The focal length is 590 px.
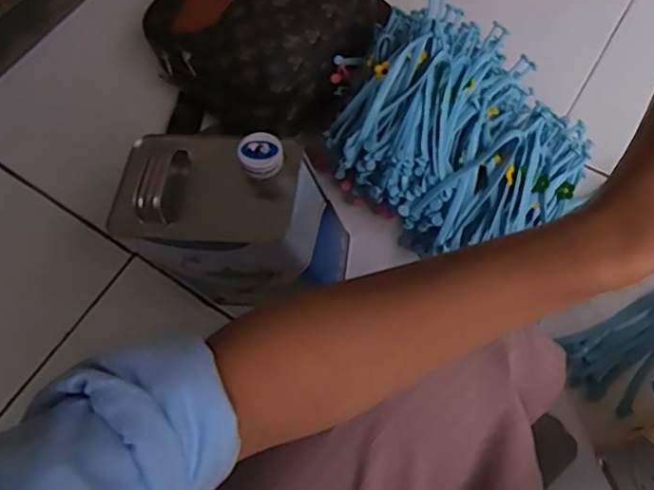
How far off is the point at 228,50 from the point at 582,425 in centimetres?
59.6

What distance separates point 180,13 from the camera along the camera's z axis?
0.755 meters

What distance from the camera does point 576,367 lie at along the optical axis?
63.8 cm

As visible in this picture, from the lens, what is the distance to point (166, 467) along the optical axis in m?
0.261

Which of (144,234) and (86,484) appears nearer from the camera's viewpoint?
(86,484)

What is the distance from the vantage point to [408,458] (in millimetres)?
306

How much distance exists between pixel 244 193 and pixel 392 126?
0.645 ft

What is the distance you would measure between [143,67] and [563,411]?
839 mm

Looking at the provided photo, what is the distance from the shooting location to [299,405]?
27.5 centimetres

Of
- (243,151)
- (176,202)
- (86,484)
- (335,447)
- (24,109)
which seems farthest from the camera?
(24,109)

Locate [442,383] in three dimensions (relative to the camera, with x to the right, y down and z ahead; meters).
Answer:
(0.058, 0.065, 0.294)

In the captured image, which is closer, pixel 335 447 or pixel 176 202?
pixel 335 447

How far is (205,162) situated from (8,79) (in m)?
0.533

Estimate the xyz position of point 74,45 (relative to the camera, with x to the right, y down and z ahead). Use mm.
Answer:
(-391, -323, 978)

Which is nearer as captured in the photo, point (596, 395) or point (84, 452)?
point (84, 452)

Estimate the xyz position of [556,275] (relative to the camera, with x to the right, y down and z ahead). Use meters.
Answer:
(0.082, 0.011, 0.204)

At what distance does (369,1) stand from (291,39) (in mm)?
122

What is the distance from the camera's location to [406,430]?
301 millimetres

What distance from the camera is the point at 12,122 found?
0.970 metres

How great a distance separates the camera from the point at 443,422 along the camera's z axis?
0.297 meters

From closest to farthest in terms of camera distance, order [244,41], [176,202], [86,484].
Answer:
[86,484]
[176,202]
[244,41]

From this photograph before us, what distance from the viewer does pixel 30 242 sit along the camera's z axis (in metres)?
1.000

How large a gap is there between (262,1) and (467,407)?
0.595 metres
